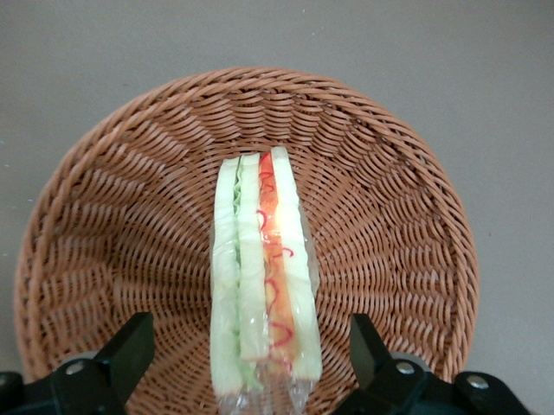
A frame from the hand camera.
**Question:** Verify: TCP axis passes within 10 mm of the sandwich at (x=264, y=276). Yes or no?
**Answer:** no

